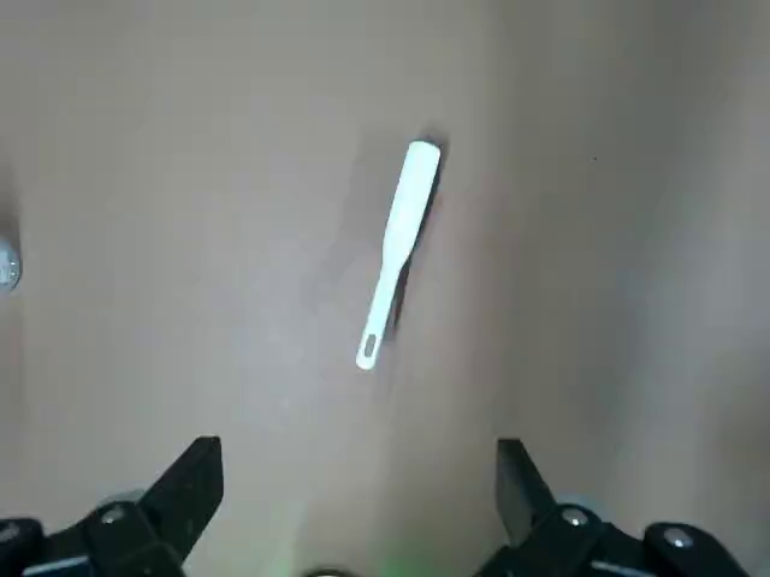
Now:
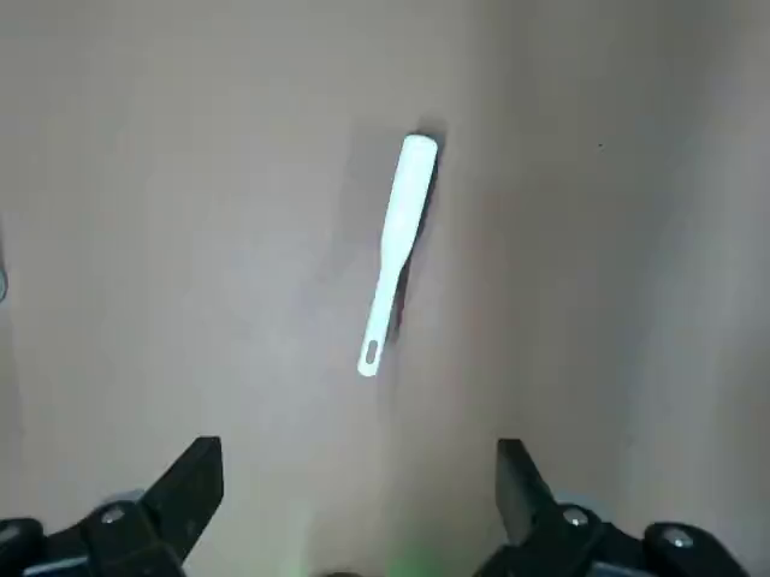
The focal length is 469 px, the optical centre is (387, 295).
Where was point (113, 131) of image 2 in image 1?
[131, 129]
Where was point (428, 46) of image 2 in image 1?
[434, 59]
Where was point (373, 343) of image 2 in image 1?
[372, 336]
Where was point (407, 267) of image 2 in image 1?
[407, 266]
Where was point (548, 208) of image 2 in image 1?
[543, 215]
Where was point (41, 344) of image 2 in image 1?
[48, 333]
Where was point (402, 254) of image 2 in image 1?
[403, 254]
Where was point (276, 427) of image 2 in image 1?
[274, 421]
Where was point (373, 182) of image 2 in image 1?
[377, 185]
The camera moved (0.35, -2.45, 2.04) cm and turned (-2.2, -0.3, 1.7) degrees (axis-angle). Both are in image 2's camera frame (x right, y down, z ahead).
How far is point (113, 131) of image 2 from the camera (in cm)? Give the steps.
In image 1: (131, 129)
Lens distortion: small
Without the rotation = (131, 129) rotated by (2.2, 0.3, -1.7) degrees = (125, 117)
Disparity in y = 117 - 131 = -14 px
Pixels from centre = 117 - 295 = -178 px
Depth = (focal length · move down - pixels from centre · move ahead) / disparity = (469 · (-2.45) - (-178) · 2.04) / (-14) = (-1149.05 - (-363.12)) / (-14) = -785.93 / (-14) = 56.1 cm
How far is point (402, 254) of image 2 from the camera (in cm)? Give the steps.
In image 1: (403, 254)
Lens distortion: small
Without the rotation = (403, 254) rotated by (2.2, 0.3, -1.7) degrees = (404, 235)
Disparity in y = 235 - 254 = -19 px
Pixels from centre = 235 - 295 = -60 px
Depth = (focal length · move down - pixels from centre · move ahead) / disparity = (469 · (-2.45) - (-60) · 2.04) / (-19) = (-1149.05 - (-122.4)) / (-19) = -1026.65 / (-19) = 54.0 cm
